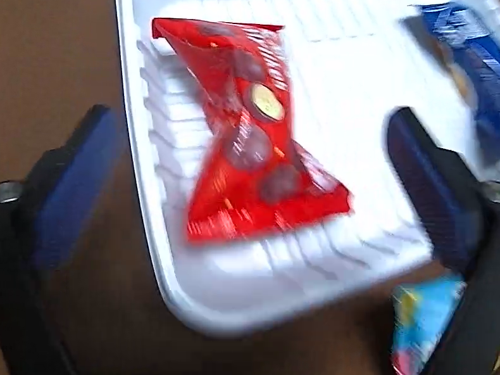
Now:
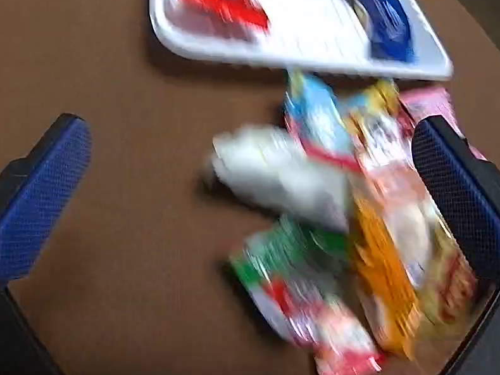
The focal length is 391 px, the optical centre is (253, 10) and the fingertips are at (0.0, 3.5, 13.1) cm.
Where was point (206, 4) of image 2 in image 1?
[243, 232]
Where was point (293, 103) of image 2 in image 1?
[402, 334]
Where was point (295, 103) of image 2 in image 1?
[405, 333]
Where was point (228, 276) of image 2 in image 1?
out of view
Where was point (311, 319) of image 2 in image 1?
out of view
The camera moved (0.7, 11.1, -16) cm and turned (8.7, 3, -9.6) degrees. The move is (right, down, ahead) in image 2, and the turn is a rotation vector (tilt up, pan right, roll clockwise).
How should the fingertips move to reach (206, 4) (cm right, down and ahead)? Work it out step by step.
Same point in image 1: (243, 232)
Lens distortion: large, but it has little effect on this depth
Corrected for the turn = (243, 232) rotated by (-8.7, -3, 9.6) degrees = (174, 313)
Shift in y = 313 - 4 = 309 px
Pixels from centre = 313 - 10 = 303 px
Depth = (focal length * move down - pixels from centre * move ahead) / shift = (391 * 11.1 - 303 * (-16)) / 309 = (4340.1 - (-4848)) / 309 = 9188.1 / 309 = 29.7 cm
Right of the camera = (x - centre x) * depth / focal length = (206 - 253) * 29.7 / 391 = -3.6 cm
Down from the camera = (y - centre y) * depth / focal length = (4 - 10) * 29.7 / 391 = -0.5 cm
From the fingertips = (right, down, depth) - fingertips = (-3.6, -0.5, 29.7) - (0.0, 3.5, 13.1) = (-3.6, -4.0, 16.6) cm
Between the fingers? no
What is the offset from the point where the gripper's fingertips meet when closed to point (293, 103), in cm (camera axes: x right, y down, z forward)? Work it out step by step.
Same point in image 1: (402, 334)
Lens distortion: too large to triangulate
Estimated depth ~ 26.0 cm
Right of the camera ~ 2.7 cm
Down from the camera ~ 6.4 cm
From the fingertips = (right, down, depth) - fingertips = (2.7, 6.4, 26.0) - (0.0, 3.5, 13.1) = (2.7, 2.9, 12.9) cm
Between the fingers? no
